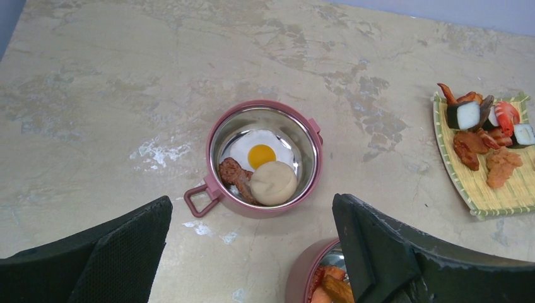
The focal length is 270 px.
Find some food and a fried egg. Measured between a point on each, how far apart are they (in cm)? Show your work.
Food: pixel (274, 179), depth ≈ 32.7 cm
Fried egg: pixel (258, 148), depth ≈ 38.6 cm
Gap in the image plane ≈ 4.4 cm
Depth gap = 38.6 - 32.7 = 5.9 cm
Total distance = sqrt(gap in the image plane^2 + depth gap^2) = sqrt(4.4^2 + 5.9^2) = 7.4 cm
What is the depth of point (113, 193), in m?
0.341
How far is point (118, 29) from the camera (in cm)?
42.7
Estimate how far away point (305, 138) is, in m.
0.367
